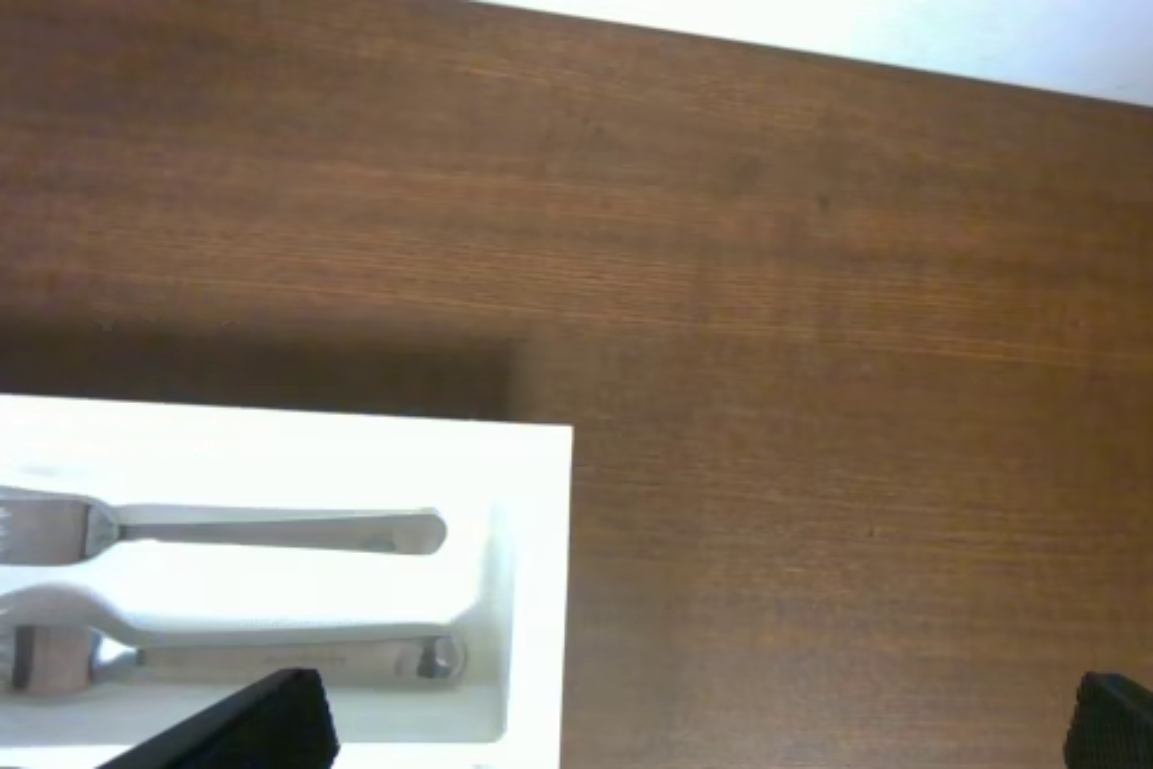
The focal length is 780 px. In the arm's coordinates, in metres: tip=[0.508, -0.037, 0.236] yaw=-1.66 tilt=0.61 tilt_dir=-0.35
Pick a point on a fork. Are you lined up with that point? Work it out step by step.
Fork: at (39, 527)
Spot straight below the gripper: (589, 594)
Offset right in the image ~ -0.213 m
Offset up in the image ~ 0.024 m
Image right, in the arm's axes = (cos(yaw), sin(yaw)) = (cos(-1.66), sin(-1.66)) = (-0.089, -0.996)
Image up, in the arm's axes = (-sin(yaw), cos(yaw)) = (0.996, -0.089)
Move = offset right * image right + offset up * image up = -0.213 * (-0.089, -0.996) + 0.024 * (0.996, -0.089) = (0.043, 0.210) m
New position = tip + move = (0.508, -0.037) + (0.043, 0.210) = (0.551, 0.173) m
Length of the move = sqrt(0.043**2 + 0.210**2) = 0.214 m
Lined up (within 0.02 m)? 0.214 >= 0.02, so no
